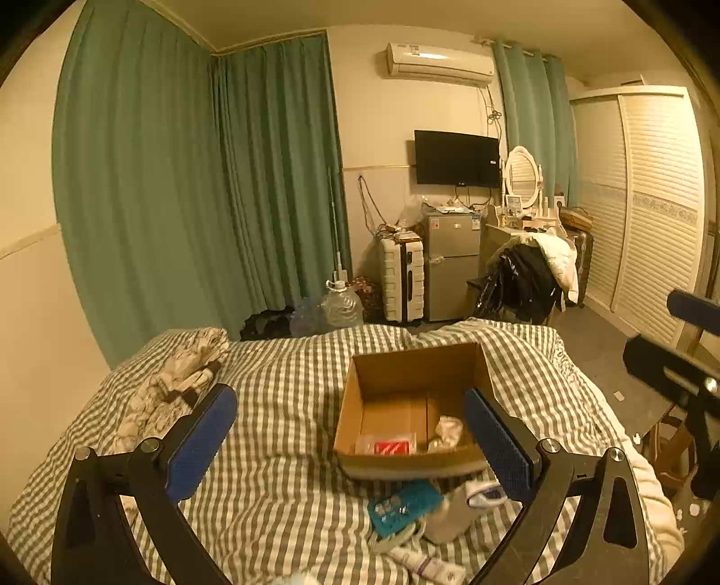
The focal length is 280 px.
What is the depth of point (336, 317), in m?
1.734
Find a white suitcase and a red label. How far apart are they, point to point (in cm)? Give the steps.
White suitcase: at (401, 258), depth ≈ 180.5 cm
Red label: at (383, 447), depth ≈ 35.8 cm
Offset across the image ≈ 60.4 cm
Depth offset = 180.5 - 35.8 = 144.7 cm
Straight-line distance = √(offset across the image² + depth offset²) = √(60.4² + 144.7²) = 156.8 cm
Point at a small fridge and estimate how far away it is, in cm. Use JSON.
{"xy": [451, 234], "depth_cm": 179.5}
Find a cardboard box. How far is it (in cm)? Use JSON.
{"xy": [396, 393], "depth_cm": 50.3}
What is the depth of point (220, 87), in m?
1.563
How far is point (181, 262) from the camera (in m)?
1.327
